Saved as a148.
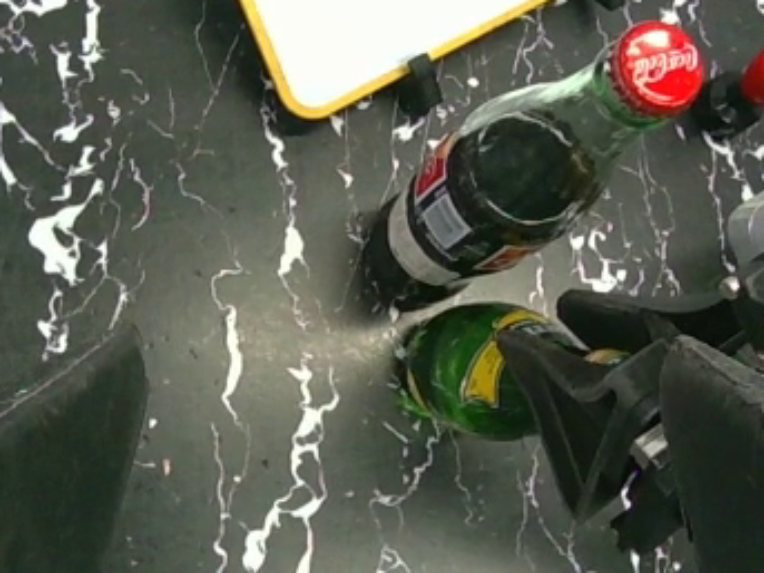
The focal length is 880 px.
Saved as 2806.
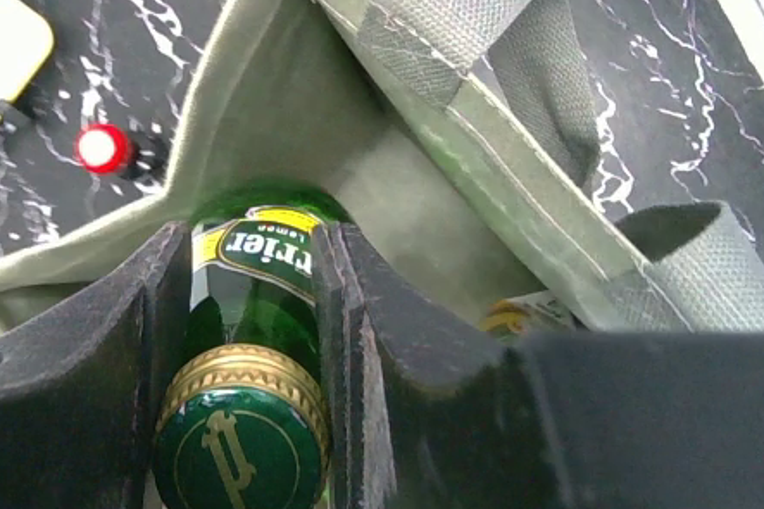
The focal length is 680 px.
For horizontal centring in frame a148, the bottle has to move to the left.
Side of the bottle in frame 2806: left.
